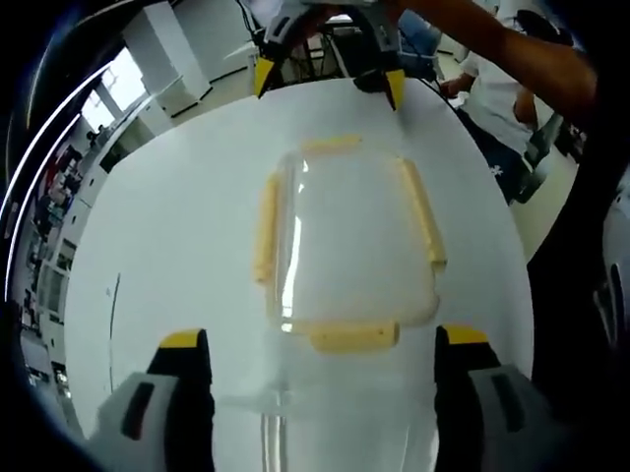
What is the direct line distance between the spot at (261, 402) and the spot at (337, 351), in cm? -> They're about 8.2 cm apart.
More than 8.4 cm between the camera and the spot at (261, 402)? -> Yes
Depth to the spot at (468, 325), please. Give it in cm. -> It's 12.5 cm away.
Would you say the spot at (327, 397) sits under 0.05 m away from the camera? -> No
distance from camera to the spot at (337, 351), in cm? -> Estimated at 14.0 cm.
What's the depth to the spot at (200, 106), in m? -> It's 2.397 m away.
